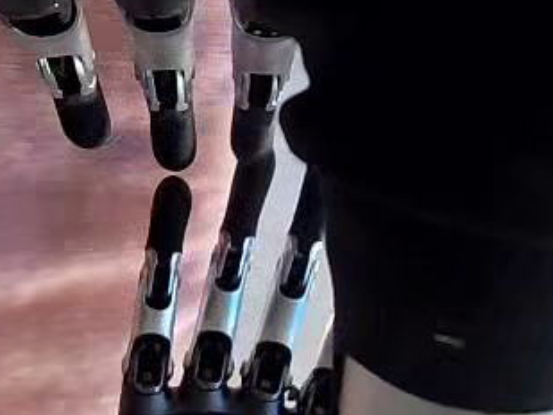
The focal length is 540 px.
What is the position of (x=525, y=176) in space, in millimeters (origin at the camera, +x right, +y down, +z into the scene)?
(23, -3, 49)

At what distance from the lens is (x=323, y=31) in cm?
5.4

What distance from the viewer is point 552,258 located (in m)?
0.051

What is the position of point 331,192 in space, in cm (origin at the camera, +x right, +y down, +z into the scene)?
(0.6, -0.2, 5.9)

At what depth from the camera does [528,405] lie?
0.192 feet

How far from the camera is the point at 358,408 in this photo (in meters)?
0.071

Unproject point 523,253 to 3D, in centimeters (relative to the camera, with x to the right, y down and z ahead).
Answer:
(2.4, 0.4, 5.1)

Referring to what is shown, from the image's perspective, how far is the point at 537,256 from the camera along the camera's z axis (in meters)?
0.051

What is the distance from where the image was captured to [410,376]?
0.202 ft

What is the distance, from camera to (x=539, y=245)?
5.0cm

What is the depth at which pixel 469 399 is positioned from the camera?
0.060m

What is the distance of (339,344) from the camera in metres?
0.069
